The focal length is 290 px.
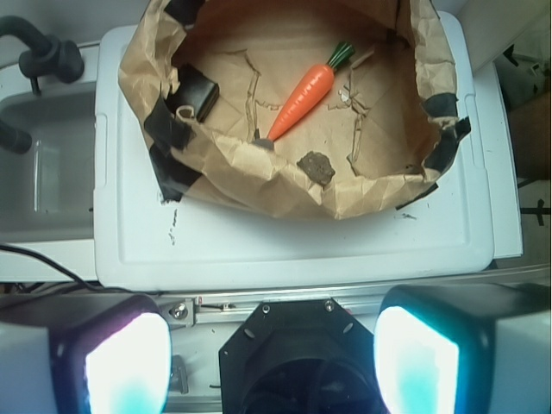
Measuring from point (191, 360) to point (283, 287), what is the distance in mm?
120

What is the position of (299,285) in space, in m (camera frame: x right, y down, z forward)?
(0.038, 0.074, 0.286)

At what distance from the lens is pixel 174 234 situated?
0.29 metres

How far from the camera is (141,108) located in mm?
195

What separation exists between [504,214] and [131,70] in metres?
0.39

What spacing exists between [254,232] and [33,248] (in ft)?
0.81

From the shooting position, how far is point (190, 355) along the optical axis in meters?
0.28

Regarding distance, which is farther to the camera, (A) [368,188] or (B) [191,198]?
(B) [191,198]

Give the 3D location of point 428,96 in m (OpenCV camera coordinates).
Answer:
(0.120, -0.083, 0.199)

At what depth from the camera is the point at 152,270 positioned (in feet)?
0.95

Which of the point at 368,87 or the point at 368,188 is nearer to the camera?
the point at 368,188

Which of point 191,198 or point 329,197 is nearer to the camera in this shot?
point 329,197

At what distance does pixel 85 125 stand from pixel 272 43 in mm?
228

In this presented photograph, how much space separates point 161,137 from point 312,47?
0.21m

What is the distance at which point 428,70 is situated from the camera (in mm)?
200

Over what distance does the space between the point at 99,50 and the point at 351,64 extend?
0.941 feet

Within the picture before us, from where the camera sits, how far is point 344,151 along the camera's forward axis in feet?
0.97

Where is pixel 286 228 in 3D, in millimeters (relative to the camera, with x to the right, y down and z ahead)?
(25, 17, 291)

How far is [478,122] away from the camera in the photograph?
11.64 inches

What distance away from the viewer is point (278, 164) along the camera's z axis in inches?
6.98

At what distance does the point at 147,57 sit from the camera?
20.1 centimetres
